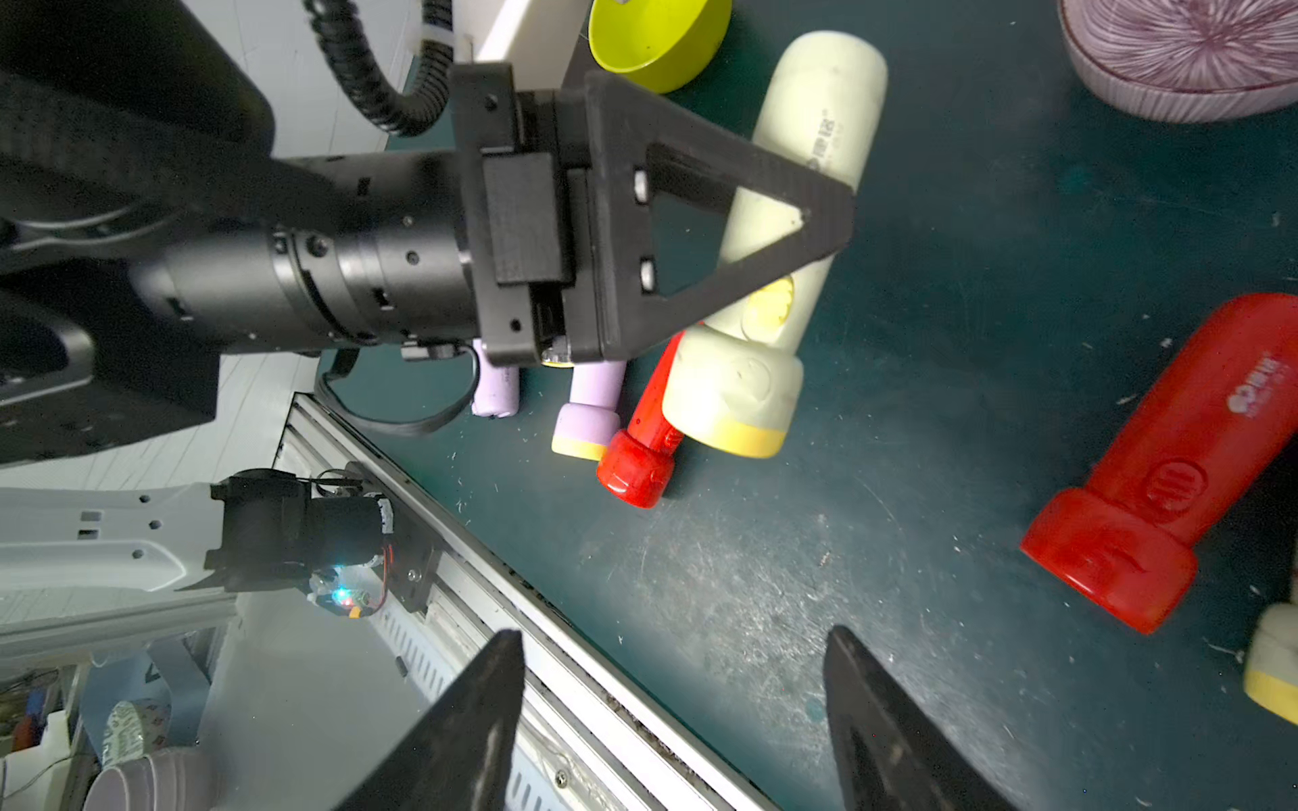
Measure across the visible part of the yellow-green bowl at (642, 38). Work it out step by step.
Actual size ≈ 9.9 cm
Edge pixels: (590, 46), (718, 46)
Apparent size = 718 − 590 = 128 px
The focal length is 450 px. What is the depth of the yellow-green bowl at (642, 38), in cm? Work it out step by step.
Distance = focal length × actual size / apparent size = 450 × 9.9 / 128 = 34.8 cm
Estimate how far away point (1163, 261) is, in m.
0.201
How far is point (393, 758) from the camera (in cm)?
7.1
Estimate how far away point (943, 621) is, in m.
0.222
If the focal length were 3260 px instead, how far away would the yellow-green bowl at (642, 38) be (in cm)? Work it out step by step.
Distance = focal length × actual size / apparent size = 3260 × 9.9 / 128 = 252.1 cm
